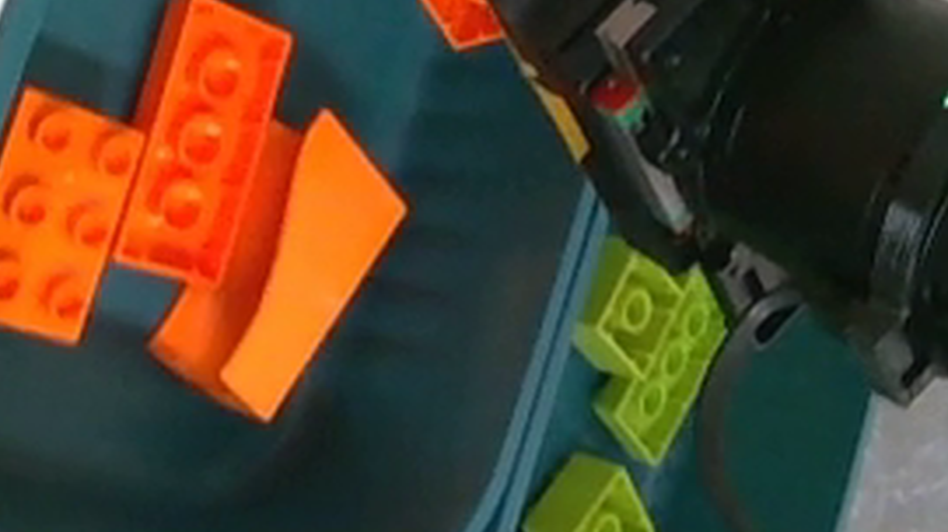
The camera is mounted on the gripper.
> With a barrier placed midway between the lime green brick at 589,530 and the orange brick at 215,64, which side of it in the image, left or right, would the arm reach to grab the lime green brick at 589,530?
Right
> A tray lid slides in from the camera's right side. Which is hidden first: the orange brick at 215,64 or the lime green brick at 589,530?
The lime green brick
> If the photo is revealed on screen with an upward wipe, which of the orange brick at 215,64 or the lime green brick at 589,530 shows up first?
The lime green brick
